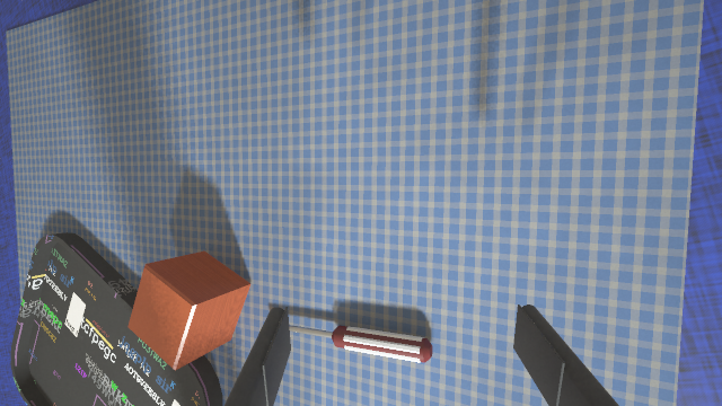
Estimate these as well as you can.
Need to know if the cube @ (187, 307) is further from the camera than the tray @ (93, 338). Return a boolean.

false

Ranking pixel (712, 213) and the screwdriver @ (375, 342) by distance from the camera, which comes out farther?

the screwdriver @ (375, 342)

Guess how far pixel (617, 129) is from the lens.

approx. 15.9 cm

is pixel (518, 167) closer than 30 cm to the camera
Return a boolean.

true

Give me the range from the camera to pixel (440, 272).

approx. 19.6 cm

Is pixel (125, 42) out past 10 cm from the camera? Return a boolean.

true

